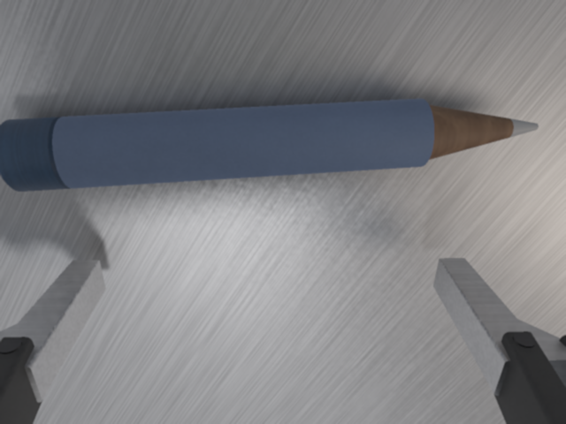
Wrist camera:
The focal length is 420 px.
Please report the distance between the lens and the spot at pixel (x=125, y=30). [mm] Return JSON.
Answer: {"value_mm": 110}
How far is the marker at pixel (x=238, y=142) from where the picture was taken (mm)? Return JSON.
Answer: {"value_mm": 106}
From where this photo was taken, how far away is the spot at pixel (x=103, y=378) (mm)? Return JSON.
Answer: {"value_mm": 160}
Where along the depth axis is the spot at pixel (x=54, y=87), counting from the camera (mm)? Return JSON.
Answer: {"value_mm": 114}
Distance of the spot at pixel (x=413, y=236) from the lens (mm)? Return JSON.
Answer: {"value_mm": 145}
